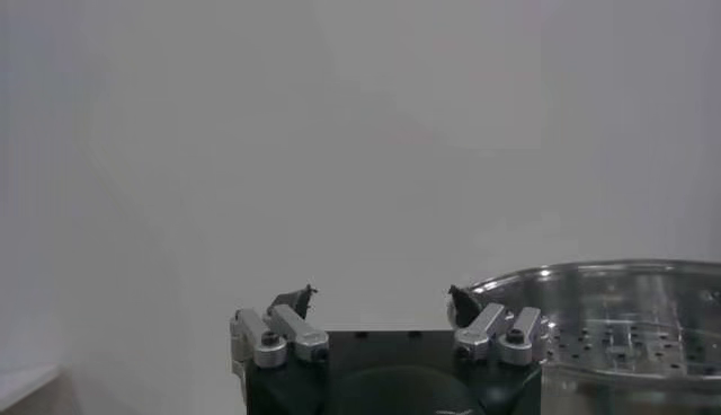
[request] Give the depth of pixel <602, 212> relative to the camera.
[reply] 0.652 metres
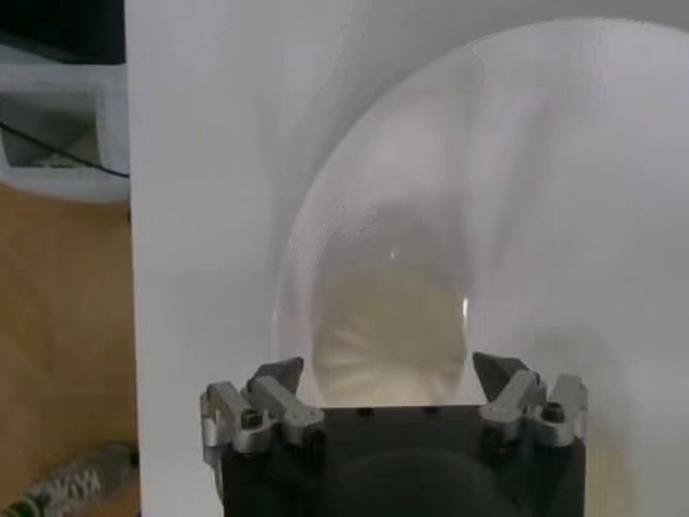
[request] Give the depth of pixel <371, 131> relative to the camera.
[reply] 0.238 metres
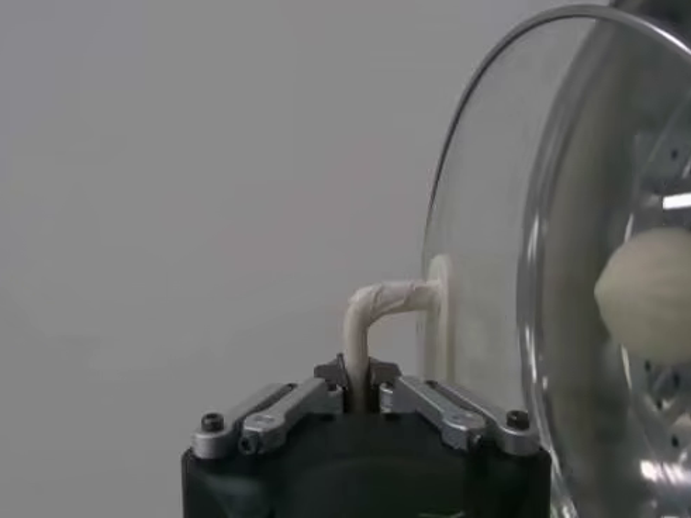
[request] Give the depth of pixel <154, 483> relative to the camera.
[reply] 0.483 metres
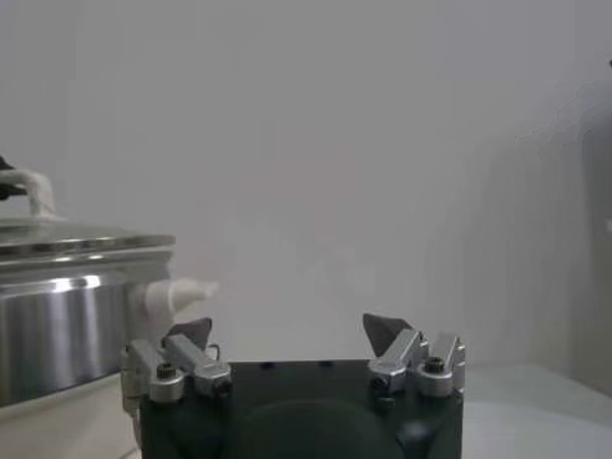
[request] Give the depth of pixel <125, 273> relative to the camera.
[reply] 0.257 metres
